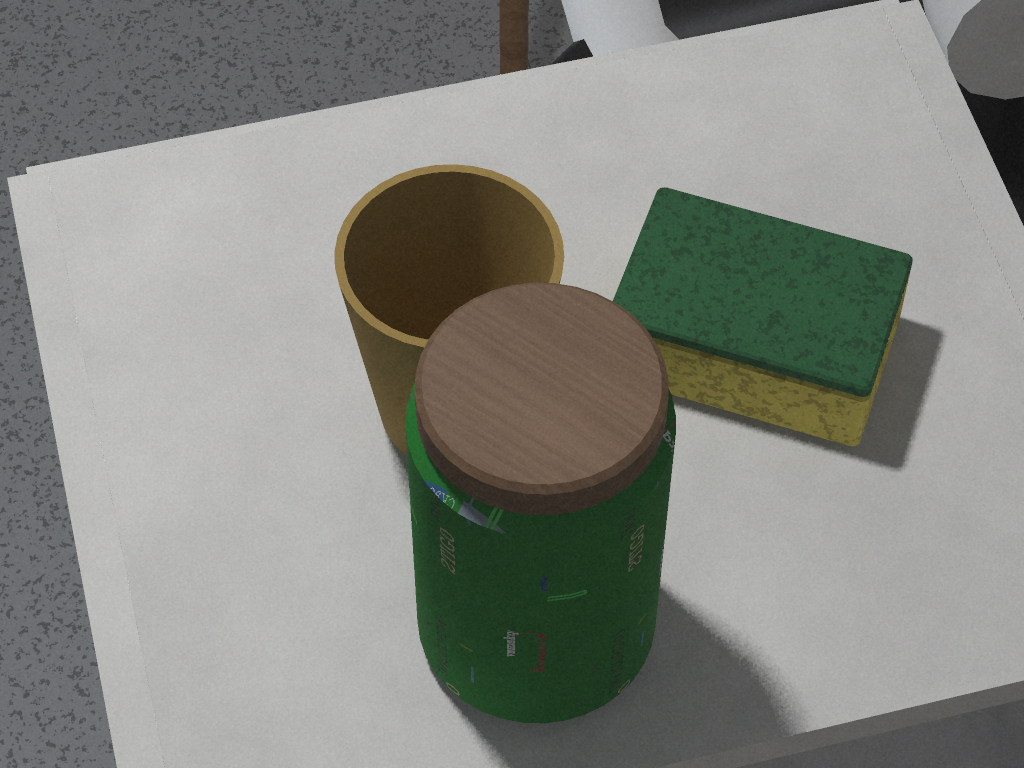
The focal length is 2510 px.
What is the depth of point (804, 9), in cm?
125.4
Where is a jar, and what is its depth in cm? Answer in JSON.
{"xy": [539, 499], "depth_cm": 68.2}
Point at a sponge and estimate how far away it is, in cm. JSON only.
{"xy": [765, 313], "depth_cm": 83.8}
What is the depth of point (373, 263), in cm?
81.9
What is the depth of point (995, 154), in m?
1.28
